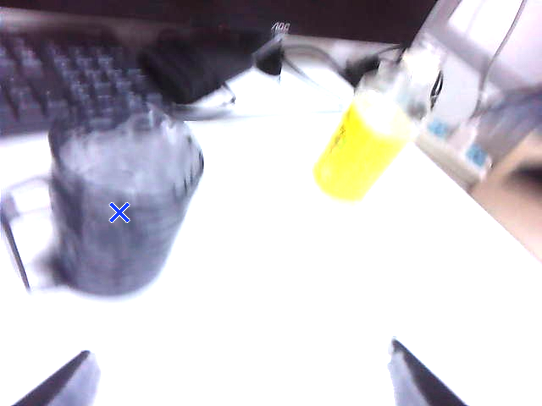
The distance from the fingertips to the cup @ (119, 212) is 0.118 metres.
